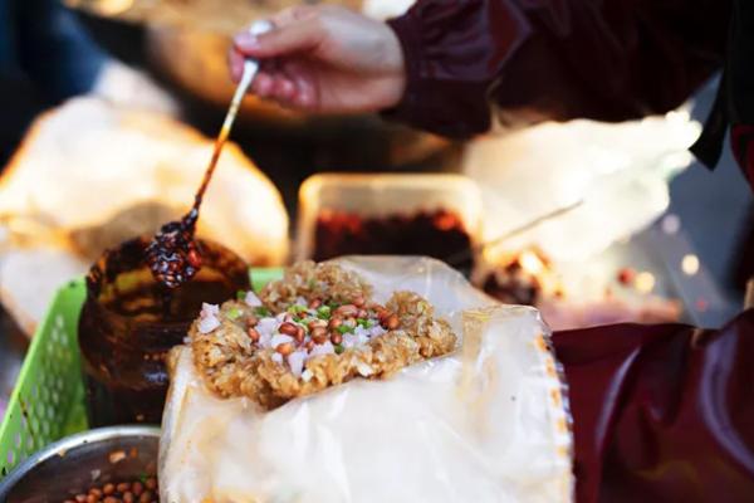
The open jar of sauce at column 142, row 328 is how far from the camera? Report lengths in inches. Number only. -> 27.5
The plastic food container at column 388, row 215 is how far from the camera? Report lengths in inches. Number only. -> 41.8
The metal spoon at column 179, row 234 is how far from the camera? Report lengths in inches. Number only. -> 28.2
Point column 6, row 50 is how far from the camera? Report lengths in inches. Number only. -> 52.0
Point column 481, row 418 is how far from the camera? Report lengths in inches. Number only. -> 22.3
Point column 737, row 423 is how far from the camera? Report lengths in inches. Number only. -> 21.7
